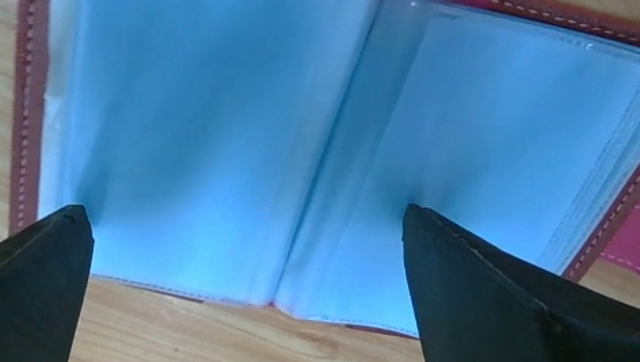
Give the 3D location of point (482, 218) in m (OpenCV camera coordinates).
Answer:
(0.041, 0.010, 0.156)

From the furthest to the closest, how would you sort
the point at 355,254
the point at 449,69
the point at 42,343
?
1. the point at 355,254
2. the point at 449,69
3. the point at 42,343

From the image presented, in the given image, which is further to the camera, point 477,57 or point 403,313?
point 403,313

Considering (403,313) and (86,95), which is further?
(403,313)

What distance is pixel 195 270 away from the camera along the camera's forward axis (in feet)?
0.522

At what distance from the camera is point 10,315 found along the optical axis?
0.097 metres

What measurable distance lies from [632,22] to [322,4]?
0.072 metres

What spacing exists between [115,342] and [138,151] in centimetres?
7.9

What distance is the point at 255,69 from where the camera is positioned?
130 millimetres

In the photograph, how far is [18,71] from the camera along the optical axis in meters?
0.130

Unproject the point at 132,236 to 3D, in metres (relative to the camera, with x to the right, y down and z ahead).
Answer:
(-0.050, 0.015, 0.152)

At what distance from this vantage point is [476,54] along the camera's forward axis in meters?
0.131

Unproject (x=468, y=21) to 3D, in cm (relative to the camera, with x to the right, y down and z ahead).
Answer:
(3.1, -3.4, 12.7)

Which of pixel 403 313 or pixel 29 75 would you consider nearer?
pixel 29 75

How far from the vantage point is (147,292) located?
6.86 inches

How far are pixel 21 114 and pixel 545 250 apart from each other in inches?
5.52

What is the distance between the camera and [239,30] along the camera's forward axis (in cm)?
12.5

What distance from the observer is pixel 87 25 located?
0.396ft

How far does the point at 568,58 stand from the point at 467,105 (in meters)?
0.023

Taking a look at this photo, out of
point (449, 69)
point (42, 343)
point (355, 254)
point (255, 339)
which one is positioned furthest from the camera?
point (255, 339)

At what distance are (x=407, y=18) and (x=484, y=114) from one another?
30mm

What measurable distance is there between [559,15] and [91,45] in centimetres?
10.5

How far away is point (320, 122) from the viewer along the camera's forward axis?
0.453 feet
